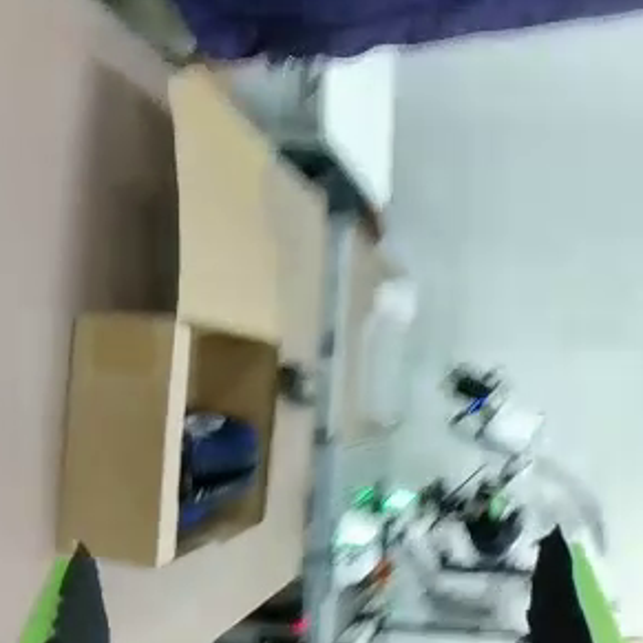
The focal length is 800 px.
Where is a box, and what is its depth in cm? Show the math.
Pixel: (118, 469)
Opposite edges: (159, 564), (198, 70)
Span in the image = sqrt((198 - 159)^2 + (564 - 70)^2) = 496 px
Physical span ≈ 38.0 cm
Depth = focal length * physical span / span in the image = 800 * 38.0 / 496 = 61.3 cm
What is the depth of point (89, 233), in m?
0.61
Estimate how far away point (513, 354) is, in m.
3.33
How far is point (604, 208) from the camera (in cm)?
322.5
